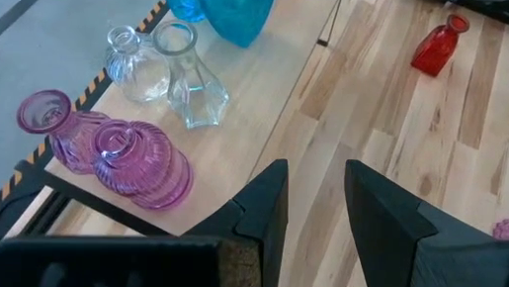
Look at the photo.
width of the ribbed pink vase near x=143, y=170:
5.8 cm.
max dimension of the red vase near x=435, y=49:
11.3 cm.
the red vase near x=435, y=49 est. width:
5.1 cm.
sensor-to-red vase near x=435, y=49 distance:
55.3 cm.
